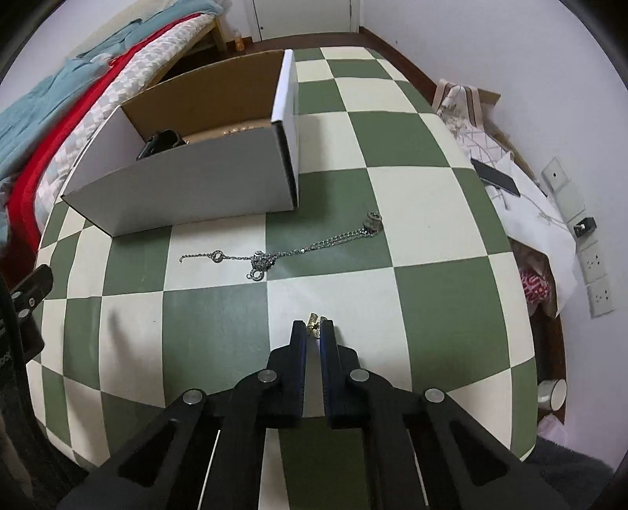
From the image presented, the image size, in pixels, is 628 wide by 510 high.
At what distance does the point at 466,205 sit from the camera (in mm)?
155

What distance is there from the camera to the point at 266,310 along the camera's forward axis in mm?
138

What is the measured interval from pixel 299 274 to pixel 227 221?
6.5 cm

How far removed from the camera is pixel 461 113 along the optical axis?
0.50 metres

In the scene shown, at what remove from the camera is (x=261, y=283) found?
0.14 meters

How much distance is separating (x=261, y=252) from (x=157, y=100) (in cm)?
19.3

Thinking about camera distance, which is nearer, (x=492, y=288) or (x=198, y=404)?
(x=198, y=404)

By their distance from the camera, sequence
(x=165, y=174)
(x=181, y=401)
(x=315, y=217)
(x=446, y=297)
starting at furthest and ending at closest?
(x=315, y=217) > (x=446, y=297) > (x=165, y=174) > (x=181, y=401)

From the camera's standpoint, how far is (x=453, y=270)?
0.14 meters

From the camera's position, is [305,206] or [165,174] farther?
[305,206]

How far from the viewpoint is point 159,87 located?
0.14 meters

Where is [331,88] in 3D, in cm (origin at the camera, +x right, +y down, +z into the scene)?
(2.1, -20.0, 21.9)

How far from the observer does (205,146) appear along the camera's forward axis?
99 mm

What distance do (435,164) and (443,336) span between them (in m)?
0.14

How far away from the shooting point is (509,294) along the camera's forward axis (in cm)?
12.9

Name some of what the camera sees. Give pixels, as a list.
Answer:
- silver chain (283, 255)

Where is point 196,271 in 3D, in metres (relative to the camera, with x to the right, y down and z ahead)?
(-0.078, 0.003, 0.150)

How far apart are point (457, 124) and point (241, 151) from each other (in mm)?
707
